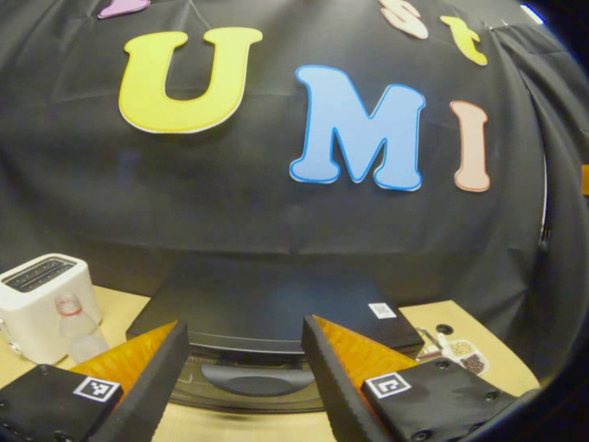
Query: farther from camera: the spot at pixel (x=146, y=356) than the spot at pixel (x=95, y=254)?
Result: No.
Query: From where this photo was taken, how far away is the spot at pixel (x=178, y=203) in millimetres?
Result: 516
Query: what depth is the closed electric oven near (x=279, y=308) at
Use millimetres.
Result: 314
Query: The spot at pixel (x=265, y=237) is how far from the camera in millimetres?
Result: 572
